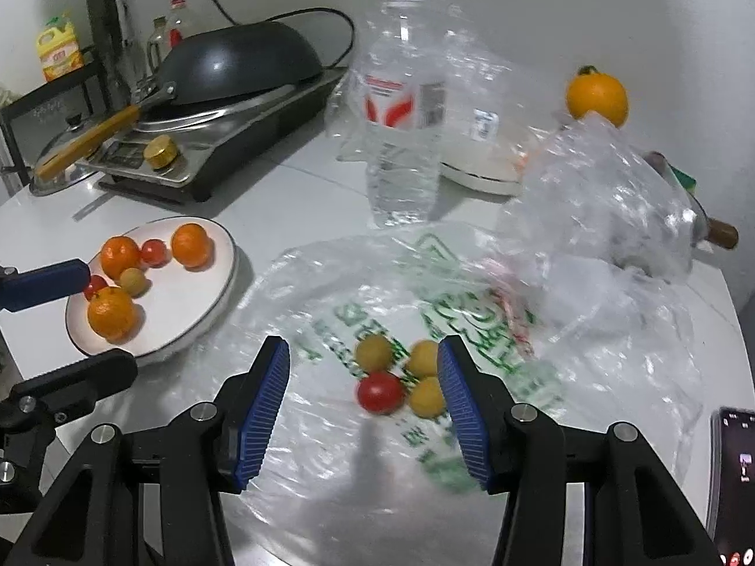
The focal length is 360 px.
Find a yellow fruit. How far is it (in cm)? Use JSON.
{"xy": [427, 402], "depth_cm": 19.9}
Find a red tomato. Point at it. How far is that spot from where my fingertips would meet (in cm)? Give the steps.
Where the fingertips would meet: at (365, 347), depth ≈ 12.9 cm
Red tomato: at (379, 392), depth ≈ 20.3 cm
Ahead = object depth − fingertip depth = 20.3 − 12.9 = 7.4 cm
Right of the fingertips ≈ 0.9 cm
Down from the fingertips ≈ 5.0 cm
Total distance = √(ahead² + right² + down²) = √(7.4² + 0.9² + 5.0²) = 9.0 cm
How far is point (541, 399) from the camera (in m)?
0.206
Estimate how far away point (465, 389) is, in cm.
8.8
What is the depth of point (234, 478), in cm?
6.1
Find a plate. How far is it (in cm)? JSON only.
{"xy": [181, 303], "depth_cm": 28.3}
